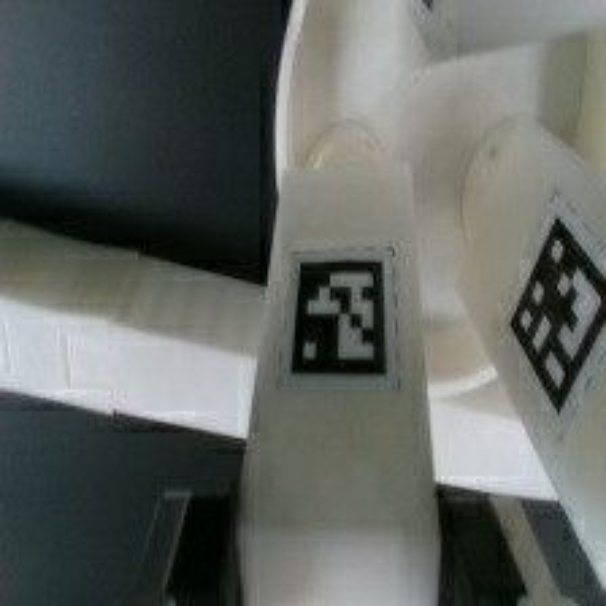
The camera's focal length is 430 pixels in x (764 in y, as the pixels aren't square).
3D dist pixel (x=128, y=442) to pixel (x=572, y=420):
17.1 cm
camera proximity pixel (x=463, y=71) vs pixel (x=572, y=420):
pixel (x=572, y=420)
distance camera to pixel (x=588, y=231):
10.4 cm
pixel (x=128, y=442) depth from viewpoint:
19.3 cm
